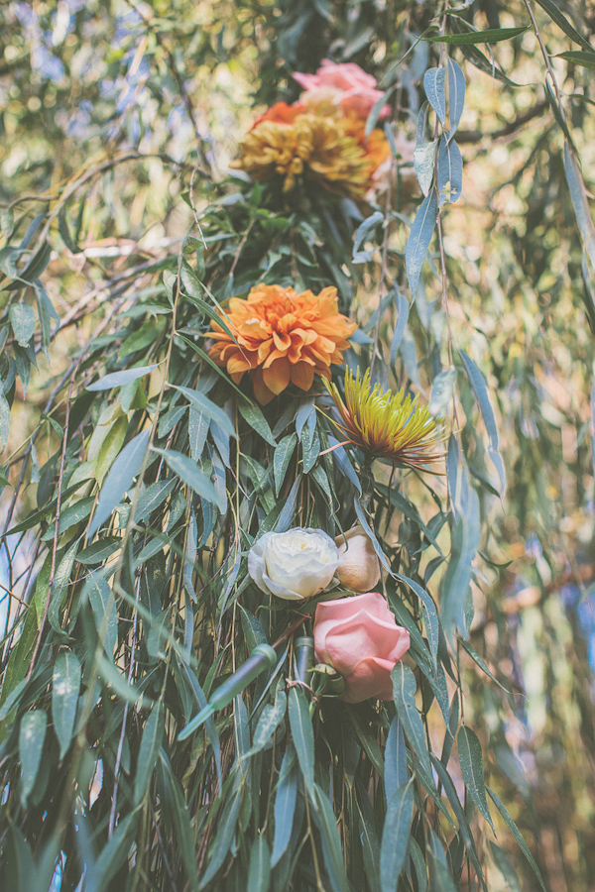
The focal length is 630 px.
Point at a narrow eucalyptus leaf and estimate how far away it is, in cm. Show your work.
Pixel: (410, 713)
Edges: (397, 663), (428, 776)
Apparent span = √((428 − 397)² + (776 − 663)²) = 117 px
Actual span ≈ 8.1 cm
Depth = focal length × actual span / apparent span = 630 × 8.1 / 117 = 43.6 cm
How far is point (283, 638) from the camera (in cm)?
47.6
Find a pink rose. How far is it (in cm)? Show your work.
Pixel: (360, 643)
Edges: (343, 598), (381, 699)
Apparent span = √((381 − 343)² + (699 − 598)²) = 108 px
Actual span ≈ 7.9 cm
Depth = focal length × actual span / apparent span = 630 × 7.9 / 108 = 46.1 cm
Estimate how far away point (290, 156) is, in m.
0.74
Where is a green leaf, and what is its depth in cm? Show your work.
Pixel: (486, 415)
Edges: (463, 350), (503, 496)
Apparent span = √((503 − 463)² + (496 − 350)²) = 151 px
Actual span ≈ 12.4 cm
Depth = focal length × actual span / apparent span = 630 × 12.4 / 151 = 51.7 cm
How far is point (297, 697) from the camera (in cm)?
43.3
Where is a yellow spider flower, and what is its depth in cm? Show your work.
Pixel: (387, 422)
Edges: (324, 382), (441, 458)
Apparent span = √((441 − 324)² + (458 − 382)²) = 140 px
Actual span ≈ 11.4 cm
Depth = focal length × actual span / apparent span = 630 × 11.4 / 140 = 51.3 cm
